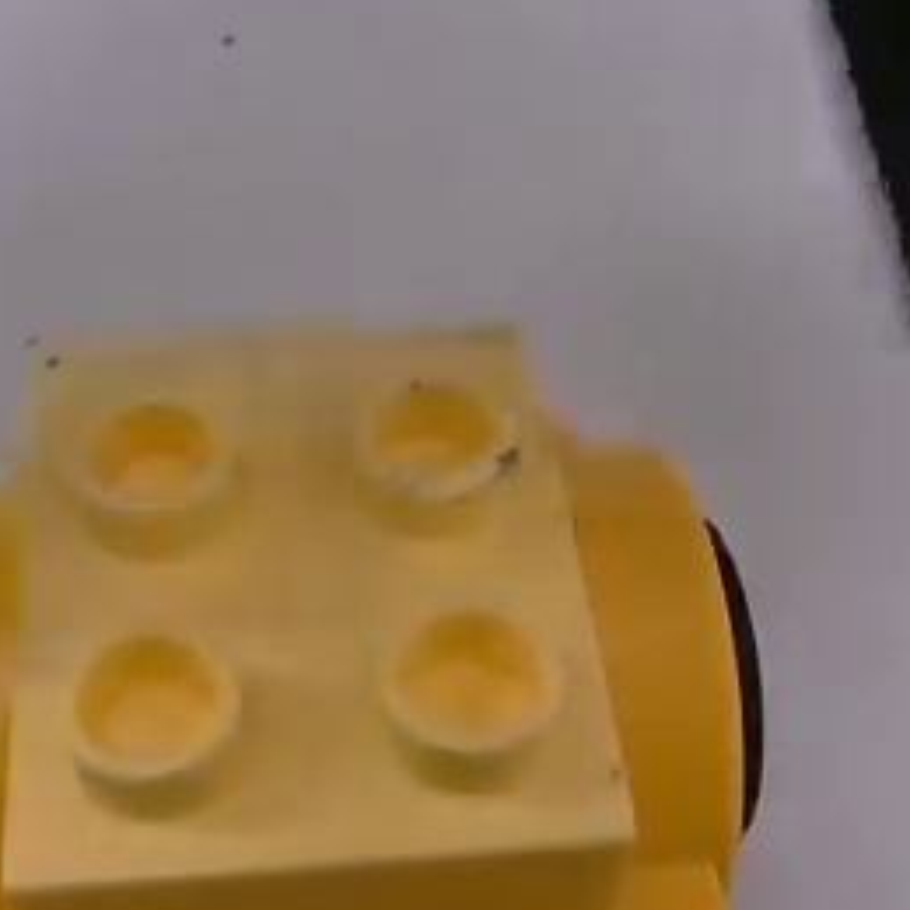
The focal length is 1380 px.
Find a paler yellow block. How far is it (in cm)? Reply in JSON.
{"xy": [320, 761], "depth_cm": 7.3}
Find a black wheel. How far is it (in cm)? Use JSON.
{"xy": [729, 579], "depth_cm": 9.6}
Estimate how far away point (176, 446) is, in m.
0.085
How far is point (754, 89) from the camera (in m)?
0.181
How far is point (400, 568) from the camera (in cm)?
7.9
